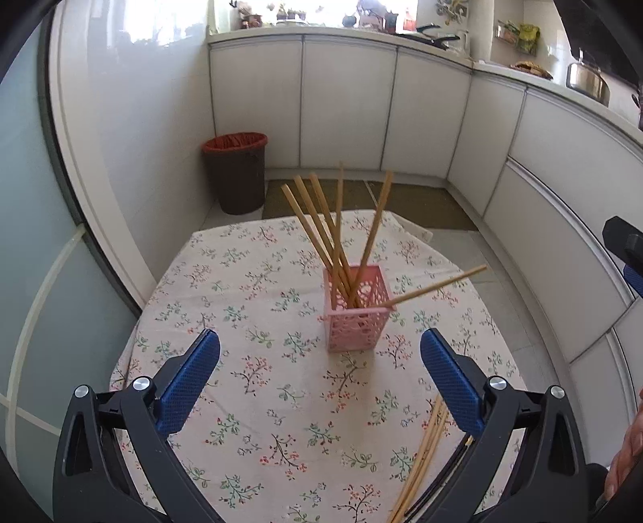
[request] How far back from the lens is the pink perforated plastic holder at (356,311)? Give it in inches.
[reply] 10.2 in
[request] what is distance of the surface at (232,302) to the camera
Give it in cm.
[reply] 37.9 cm
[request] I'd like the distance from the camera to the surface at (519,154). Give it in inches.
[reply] 25.4 in
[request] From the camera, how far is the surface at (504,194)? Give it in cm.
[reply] 77.6 cm
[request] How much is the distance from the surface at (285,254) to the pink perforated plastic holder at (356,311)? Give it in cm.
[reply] 23.2 cm
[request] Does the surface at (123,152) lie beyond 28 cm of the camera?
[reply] yes
